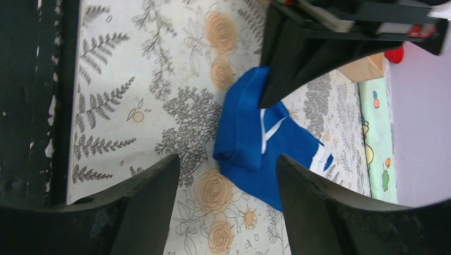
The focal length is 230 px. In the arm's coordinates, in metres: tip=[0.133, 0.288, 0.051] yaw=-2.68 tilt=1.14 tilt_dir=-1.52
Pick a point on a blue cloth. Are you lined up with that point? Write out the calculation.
Blue cloth: at (246, 159)
Spot straight below the gripper: (188, 157)
Offset right in the image ≈ 0.037 m
Offset up in the image ≈ -0.002 m
Image right, in the arm's axes = (cos(yaw), sin(yaw)) = (cos(-2.68), sin(-2.68)) = (-0.895, -0.445)
Image up, in the arm's axes = (-sin(yaw), cos(yaw)) = (0.445, -0.895)
Move = offset right × image right + offset up × image up = 0.037 × (-0.895, -0.445) + (-0.002) × (0.445, -0.895) = (-0.034, -0.015) m
Goal = tip + move = (0.133, 0.288) + (-0.034, -0.015) = (0.099, 0.273) m
Distance to move = √((-0.034)² + (-0.015)²) = 0.037 m
Lined up (within 0.02 m)? 0.037 ≥ 0.02, so no
